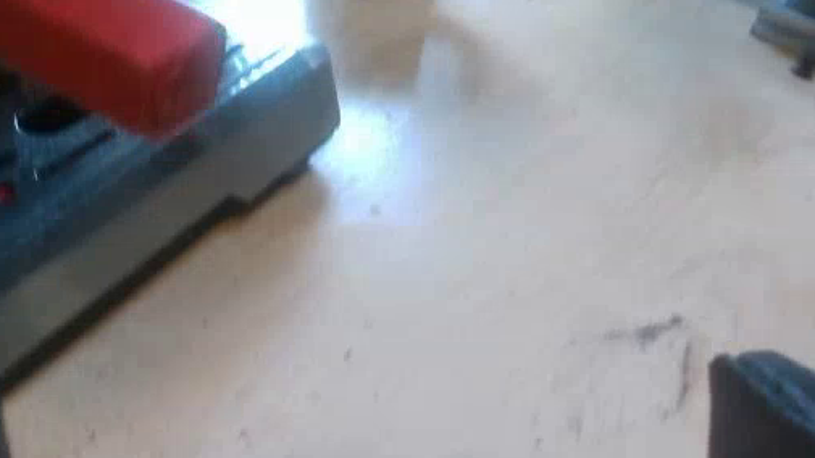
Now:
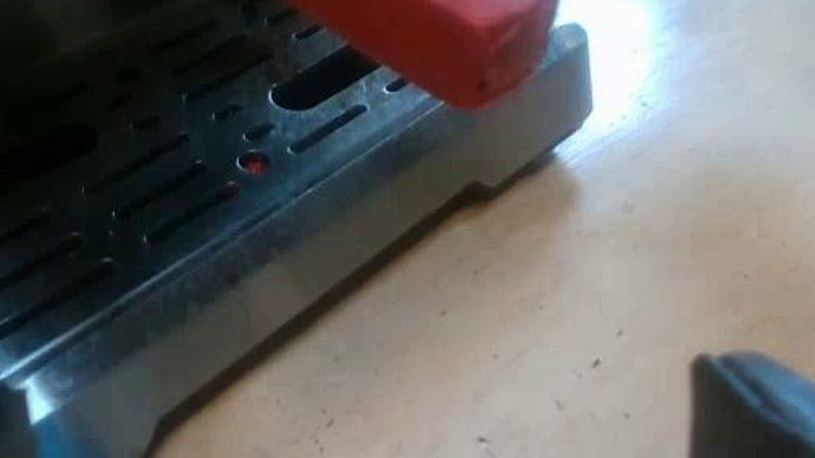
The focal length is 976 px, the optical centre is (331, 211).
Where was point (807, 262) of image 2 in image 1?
[528, 249]
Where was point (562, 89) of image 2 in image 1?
[308, 104]
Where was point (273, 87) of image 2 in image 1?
[19, 116]
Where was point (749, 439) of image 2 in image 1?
on the gripper
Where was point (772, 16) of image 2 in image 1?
[500, 30]
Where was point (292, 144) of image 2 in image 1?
[40, 170]
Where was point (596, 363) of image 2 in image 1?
[347, 354]
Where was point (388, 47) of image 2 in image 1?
[71, 84]
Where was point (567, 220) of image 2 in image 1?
[320, 225]
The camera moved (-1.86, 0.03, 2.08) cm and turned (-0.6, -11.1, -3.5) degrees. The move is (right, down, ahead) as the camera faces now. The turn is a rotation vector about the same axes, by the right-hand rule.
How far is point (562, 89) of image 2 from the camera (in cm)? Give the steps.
Match in image 1: (308, 104)
Lens distortion: small
With the camera's turn undone = (308, 104) rotated by (0.6, 11.1, 3.5) degrees = (506, 97)
Shift in x = 506 - 562 = -56 px
Pixels from centre = 506 - 331 = 175 px
Depth = (focal length * move right - pixels from centre * move ahead) / shift = (976 * (-1.86) - 175 * 2.08) / (-56) = (-1815.36 - 364) / (-56) = -2179.36 / (-56) = 38.9 cm
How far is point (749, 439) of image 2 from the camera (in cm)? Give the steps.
Match in image 1: it moves with the camera, so can't triangulate
Depth ≈ 10.3 cm
